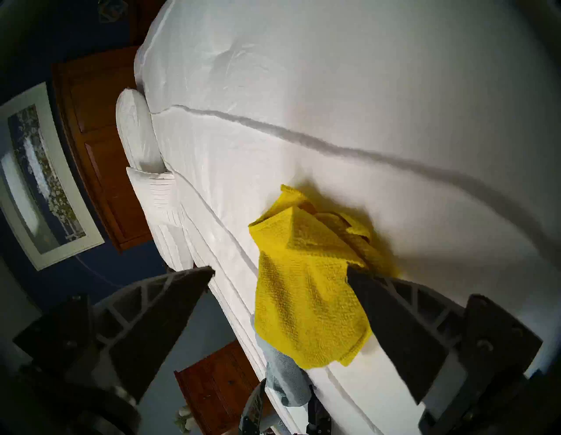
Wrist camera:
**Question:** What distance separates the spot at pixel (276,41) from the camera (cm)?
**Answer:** 14 cm.

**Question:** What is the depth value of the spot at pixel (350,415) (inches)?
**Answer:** 7 in.

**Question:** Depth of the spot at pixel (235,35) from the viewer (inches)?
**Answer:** 7 in.

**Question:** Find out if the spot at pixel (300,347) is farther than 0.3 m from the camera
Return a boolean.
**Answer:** False

